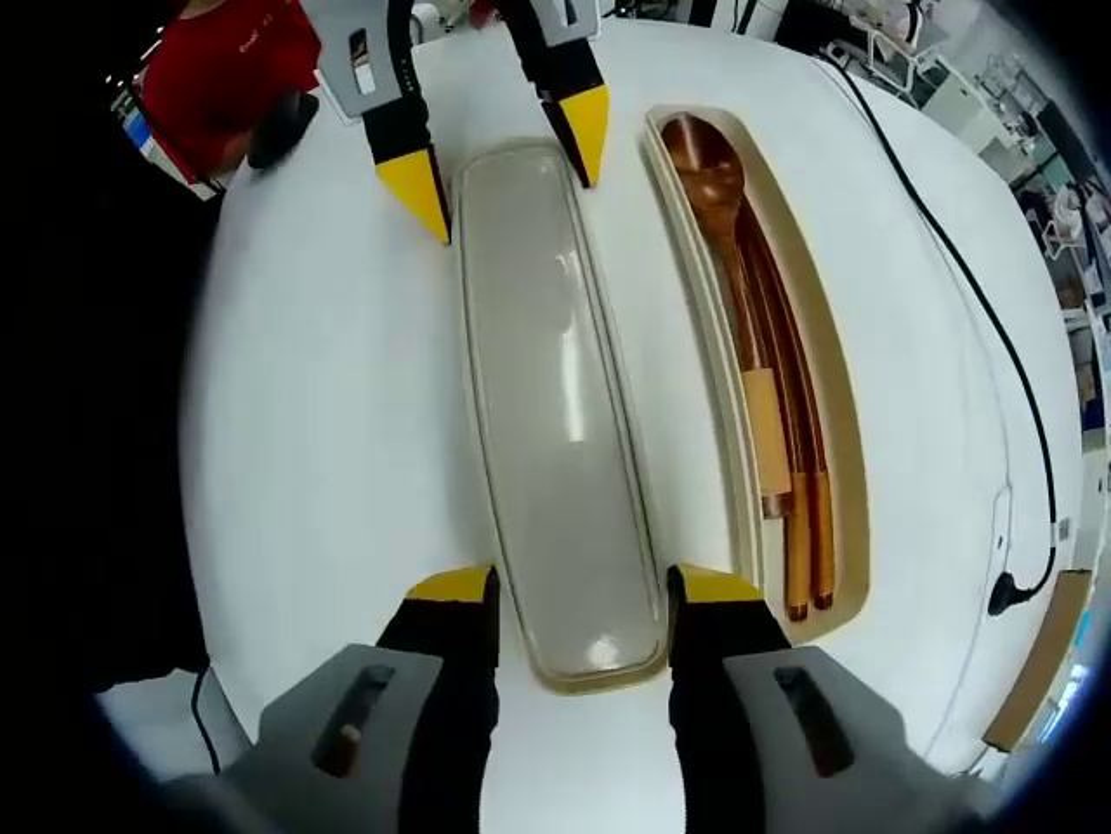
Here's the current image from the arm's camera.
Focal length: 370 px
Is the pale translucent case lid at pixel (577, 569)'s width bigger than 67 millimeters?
no
